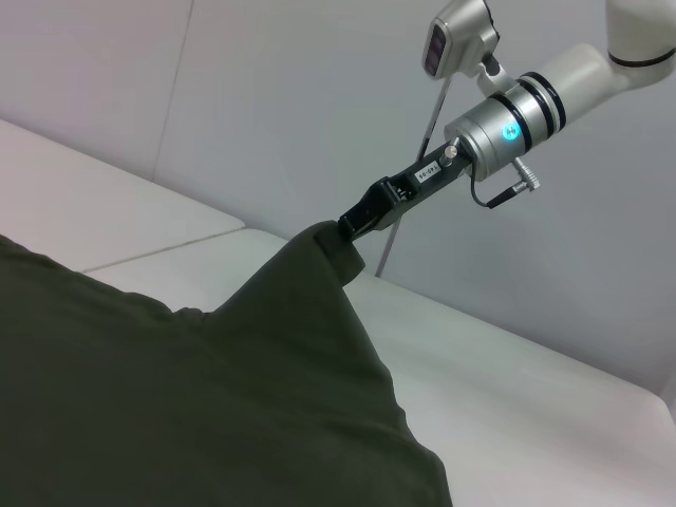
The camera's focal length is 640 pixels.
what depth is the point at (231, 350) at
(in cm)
50.9 cm.
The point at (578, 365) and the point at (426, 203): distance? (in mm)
269 mm.
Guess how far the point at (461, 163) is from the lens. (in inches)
21.0 in.
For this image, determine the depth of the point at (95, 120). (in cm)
95.7 cm.
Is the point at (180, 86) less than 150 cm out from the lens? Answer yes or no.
Yes.
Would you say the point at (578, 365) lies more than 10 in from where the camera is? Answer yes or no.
Yes.
